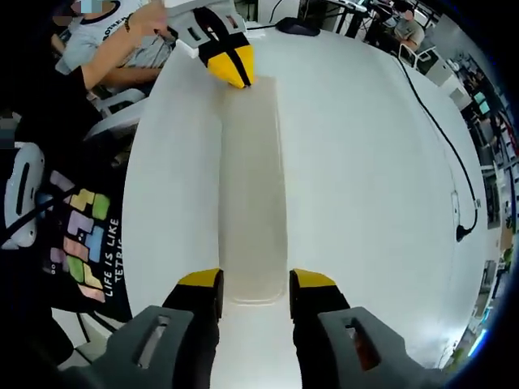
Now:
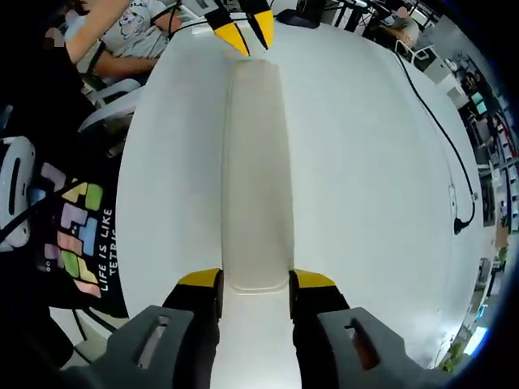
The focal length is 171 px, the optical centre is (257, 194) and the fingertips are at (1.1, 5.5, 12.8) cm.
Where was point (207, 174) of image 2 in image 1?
[207, 187]
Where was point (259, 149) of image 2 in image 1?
[256, 166]
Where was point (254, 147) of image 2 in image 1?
[251, 164]
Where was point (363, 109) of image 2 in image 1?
[362, 116]
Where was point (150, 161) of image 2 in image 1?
[154, 173]
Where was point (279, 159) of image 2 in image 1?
[273, 175]
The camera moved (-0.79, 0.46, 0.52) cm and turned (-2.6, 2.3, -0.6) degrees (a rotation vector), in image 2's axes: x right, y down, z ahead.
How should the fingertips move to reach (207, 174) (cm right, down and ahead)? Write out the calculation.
In image 1: (207, 187)
Lens distortion: small
With the camera's turn undone = (207, 187) rotated by (2.6, -2.3, 0.6) degrees = (199, 178)
Disparity in x = 199 − 207 = -8 px, too small to triangulate
Estimated depth ≈ 16.1 cm
Right of the camera ≈ -4.9 cm
Down from the camera ≈ -1.9 cm
Offset = (right, down, depth) − fingertips = (-4.9, -1.9, 16.1) − (1.1, 5.5, 12.8) = (-6.0, -7.4, 3.3) cm
Between the fingers? no
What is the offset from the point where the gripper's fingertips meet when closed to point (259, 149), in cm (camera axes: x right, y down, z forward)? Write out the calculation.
In image 1: (256, 166)
Lens distortion: too large to triangulate
Estimated depth ≈ 13.4 cm
Right of the camera = (x − centre x) × depth / focal length = (259 − 257) × 13.4 / 171 = 0.2 cm
Down from the camera = (y − centre y) × depth / focal length = (149 − 194) × 13.4 / 171 = -3.5 cm
Offset = (right, down, depth) − fingertips = (0.2, -3.5, 13.4) − (1.1, 5.5, 12.8) = (-0.9, -9.0, 0.6) cm
Between the fingers? no
